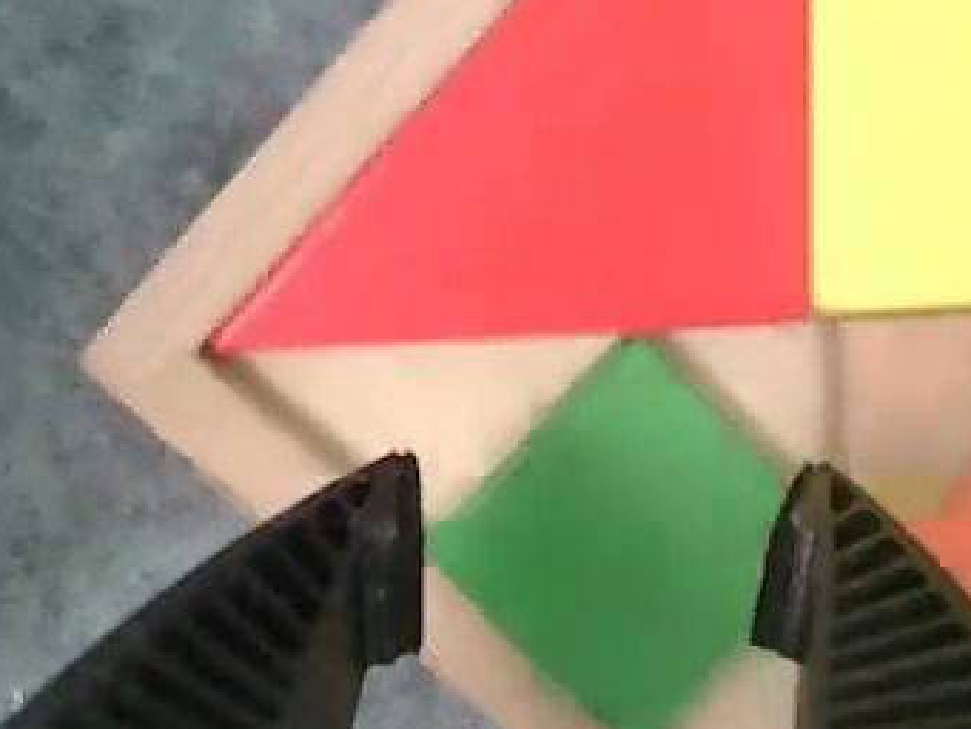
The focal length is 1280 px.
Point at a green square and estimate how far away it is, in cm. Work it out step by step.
Position in the image: (625, 565)
Endpoints: (524, 657), (748, 433)
Apparent size = √((748 - 524)² + (657 - 433)²) = 317 px
Actual size ≈ 3.8 cm
Depth = focal length × actual size / apparent size = 1280 × 3.8 / 317 = 15.3 cm
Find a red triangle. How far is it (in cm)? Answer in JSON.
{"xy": [627, 123], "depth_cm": 14.4}
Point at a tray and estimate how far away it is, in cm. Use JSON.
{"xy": [186, 374], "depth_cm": 14.9}
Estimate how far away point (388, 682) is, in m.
0.162
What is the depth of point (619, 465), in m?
0.151
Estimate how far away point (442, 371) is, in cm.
15.4
